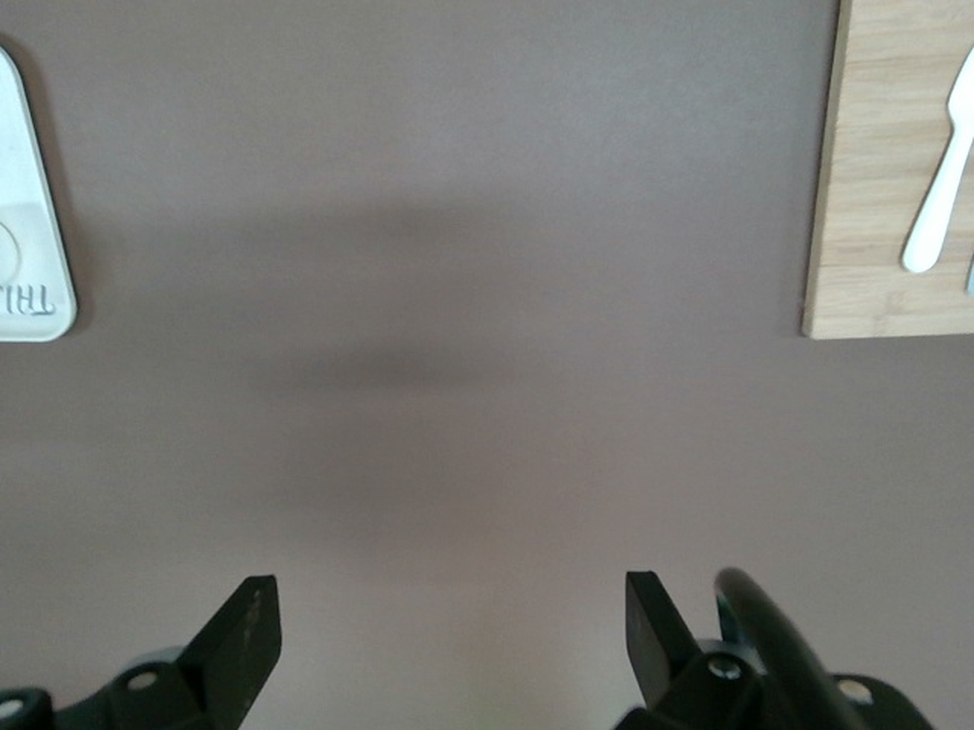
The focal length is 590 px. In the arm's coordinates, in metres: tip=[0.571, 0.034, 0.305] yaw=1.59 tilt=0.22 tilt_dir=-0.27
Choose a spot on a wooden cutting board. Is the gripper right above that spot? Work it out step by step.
Wooden cutting board: at (901, 49)
Going straight down, the gripper lands at: (497, 318)
Offset right in the image ≈ 0.260 m
Offset up in the image ≈ 0.181 m
Image right, in the arm's axes = (cos(yaw), sin(yaw)) = (cos(1.59), sin(1.59)) = (-0.019, 1.000)
Image up, in the arm's axes = (-sin(yaw), cos(yaw)) = (-1.000, -0.019)
Move = offset right * image right + offset up * image up = 0.260 * (-0.019, 1.000) + 0.181 * (-1.000, -0.019) = (-0.186, 0.257) m
New position = tip + move = (0.571, 0.034) + (-0.186, 0.257) = (0.385, 0.291) m
Distance to move = sqrt((-0.186)^2 + 0.257^2) = 0.317 m
Lined up (within 0.02 m)? 0.317 >= 0.02, so no
